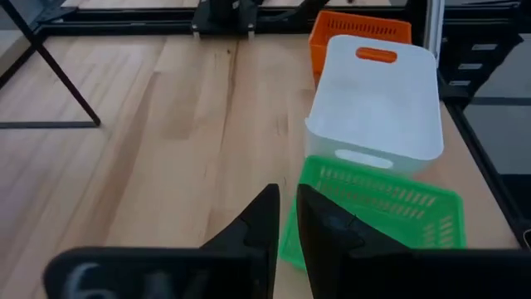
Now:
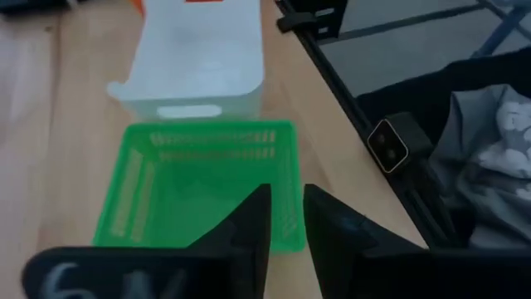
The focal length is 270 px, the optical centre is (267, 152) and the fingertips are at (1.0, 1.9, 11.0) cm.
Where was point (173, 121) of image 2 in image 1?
[344, 162]
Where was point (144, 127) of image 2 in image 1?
[321, 160]
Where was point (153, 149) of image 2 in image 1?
[316, 178]
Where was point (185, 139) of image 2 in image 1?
[344, 178]
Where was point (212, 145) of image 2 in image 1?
[367, 191]
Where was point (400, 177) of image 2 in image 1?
out of view
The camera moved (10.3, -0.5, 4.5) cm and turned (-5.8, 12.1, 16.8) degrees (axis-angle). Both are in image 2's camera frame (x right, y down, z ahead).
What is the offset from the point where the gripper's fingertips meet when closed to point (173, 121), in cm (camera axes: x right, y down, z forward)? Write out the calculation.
Match in image 1: (344, 162)
Lens distortion: small
Corrected for the turn = (344, 162) rotated by (5.8, -12.1, -16.8) degrees = (282, 121)
Disparity in x = 282 - 173 = 109 px
Pixels from centre = 282 - 267 = 15 px
Depth = (focal length * move right - pixels from centre * move ahead) / disparity = (270 * 10.3 - 15 * 4.5) / 109 = (2781 - 67.5) / 109 = 2713.5 / 109 = 24.9 cm
Right of the camera = (x - centre x) * depth / focal length = (173 - 267) * 24.9 / 270 = -8.7 cm
Down from the camera = (y - centre y) * depth / focal length = (121 - 152) * 24.9 / 270 = -2.9 cm
From the fingertips = (right, down, depth) - fingertips = (-8.7, -2.9, 24.9) - (1.0, 1.9, 11.0) = (-9.7, -4.8, 13.9) cm
Between the fingers? no
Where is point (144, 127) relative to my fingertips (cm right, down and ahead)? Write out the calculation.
Match in image 1: (321, 160)
Lens distortion: small
Corrected for the turn = (321, 160) rotated by (5.8, -12.1, -16.8) degrees = (260, 126)
Disparity in x = 260 - 144 = 116 px
Pixels from centre = 260 - 267 = -7 px
Depth = (focal length * move right - pixels from centre * move ahead) / disparity = (270 * 10.3 - (-7) * 4.5) / 116 = (2781 - (-31.5)) / 116 = 2812.5 / 116 = 24.2 cm
Right of the camera = (x - centre x) * depth / focal length = (144 - 267) * 24.2 / 270 = -11.0 cm
Down from the camera = (y - centre y) * depth / focal length = (127 - 152) * 24.2 / 270 = -2.2 cm
From the fingertips = (right, down, depth) - fingertips = (-11.0, -2.2, 24.2) - (1.0, 1.9, 11.0) = (-12.0, -4.1, 13.2) cm
Between the fingers? no
